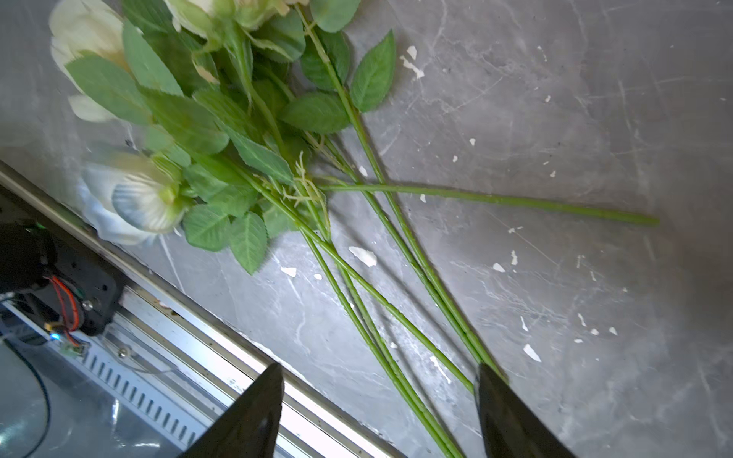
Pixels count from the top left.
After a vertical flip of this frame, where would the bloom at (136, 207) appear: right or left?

left

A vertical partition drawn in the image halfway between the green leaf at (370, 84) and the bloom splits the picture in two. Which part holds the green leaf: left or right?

right

